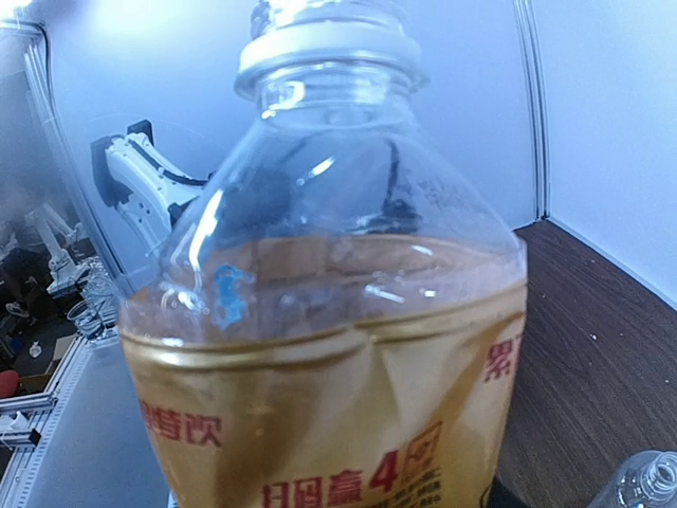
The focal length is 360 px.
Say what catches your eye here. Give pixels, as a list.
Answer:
- amber bottle (328,348)

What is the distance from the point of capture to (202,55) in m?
0.552

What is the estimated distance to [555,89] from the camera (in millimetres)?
623

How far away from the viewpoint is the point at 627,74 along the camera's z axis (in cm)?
42.1

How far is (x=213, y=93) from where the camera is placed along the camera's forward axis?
58.6cm

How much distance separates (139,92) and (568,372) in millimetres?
848

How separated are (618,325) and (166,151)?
84.6cm

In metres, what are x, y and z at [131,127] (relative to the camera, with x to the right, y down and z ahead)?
(-0.296, -0.174, 0.422)

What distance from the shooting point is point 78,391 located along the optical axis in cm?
59.7

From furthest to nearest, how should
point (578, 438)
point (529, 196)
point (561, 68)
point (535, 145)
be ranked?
1. point (529, 196)
2. point (535, 145)
3. point (561, 68)
4. point (578, 438)

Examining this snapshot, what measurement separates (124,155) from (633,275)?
850 millimetres

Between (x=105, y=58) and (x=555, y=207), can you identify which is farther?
(x=555, y=207)

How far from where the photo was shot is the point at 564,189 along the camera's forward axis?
71.0 cm

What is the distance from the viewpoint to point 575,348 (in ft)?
1.440

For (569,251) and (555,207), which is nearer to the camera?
(569,251)

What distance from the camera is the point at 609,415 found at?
1.085 ft

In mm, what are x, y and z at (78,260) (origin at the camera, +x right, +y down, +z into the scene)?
(-1008, 34, 1111)

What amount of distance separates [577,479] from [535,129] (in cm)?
71.6
